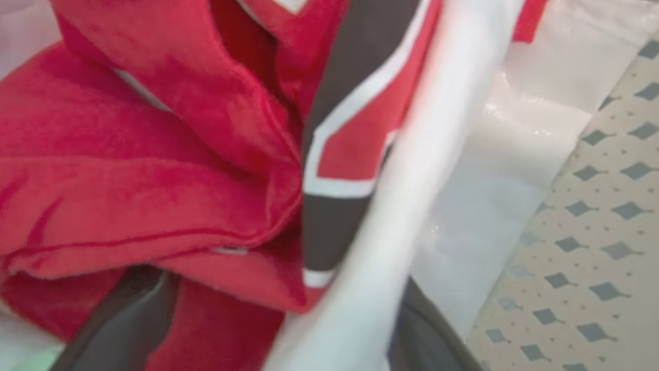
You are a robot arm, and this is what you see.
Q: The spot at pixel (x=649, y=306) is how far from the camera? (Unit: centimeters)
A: 12.3 cm
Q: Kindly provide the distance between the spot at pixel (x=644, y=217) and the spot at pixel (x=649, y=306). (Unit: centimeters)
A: 2.7 cm
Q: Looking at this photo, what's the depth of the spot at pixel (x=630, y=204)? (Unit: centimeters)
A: 13.9 cm
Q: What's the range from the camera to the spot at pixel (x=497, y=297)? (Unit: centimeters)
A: 16.6 cm
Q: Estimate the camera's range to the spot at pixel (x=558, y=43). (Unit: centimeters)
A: 16.1 cm
